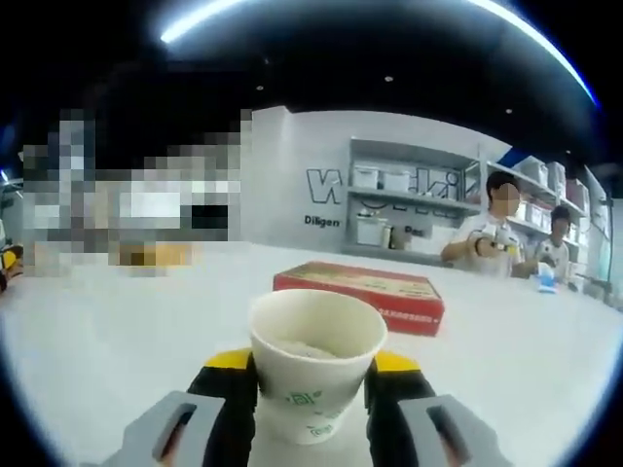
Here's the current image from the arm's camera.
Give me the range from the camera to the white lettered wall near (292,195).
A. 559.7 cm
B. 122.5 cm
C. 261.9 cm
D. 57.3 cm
C.
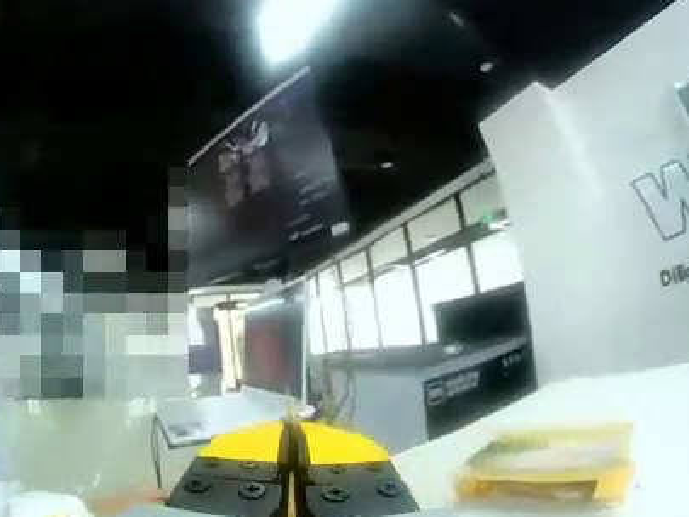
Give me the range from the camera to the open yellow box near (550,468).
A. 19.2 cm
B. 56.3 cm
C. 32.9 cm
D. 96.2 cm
C.
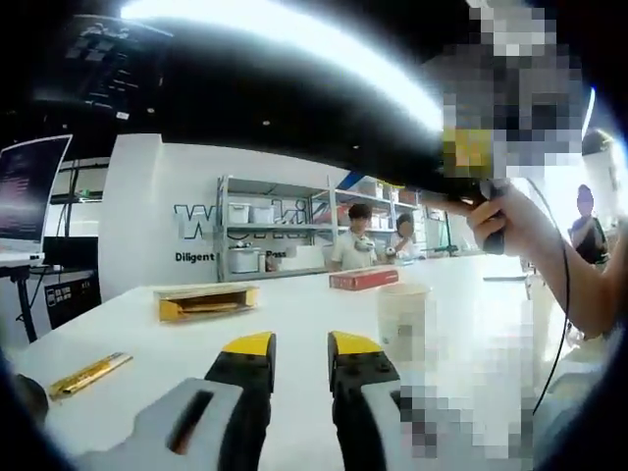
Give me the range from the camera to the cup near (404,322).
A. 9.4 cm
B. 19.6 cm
B.
